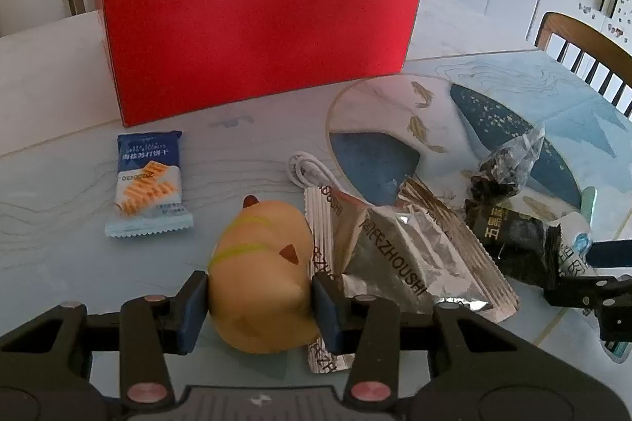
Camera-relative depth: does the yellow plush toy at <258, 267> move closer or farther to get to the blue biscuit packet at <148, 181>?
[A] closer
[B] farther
[B] farther

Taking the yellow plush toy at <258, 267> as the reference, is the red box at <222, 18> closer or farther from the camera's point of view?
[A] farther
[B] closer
[A] farther

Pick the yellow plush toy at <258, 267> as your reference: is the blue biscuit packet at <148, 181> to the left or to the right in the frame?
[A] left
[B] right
[A] left

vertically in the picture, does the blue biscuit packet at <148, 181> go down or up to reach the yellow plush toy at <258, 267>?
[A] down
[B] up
[A] down

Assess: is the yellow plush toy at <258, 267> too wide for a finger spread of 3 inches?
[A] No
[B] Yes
[A] No

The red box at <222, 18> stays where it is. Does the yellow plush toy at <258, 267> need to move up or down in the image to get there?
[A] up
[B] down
[A] up

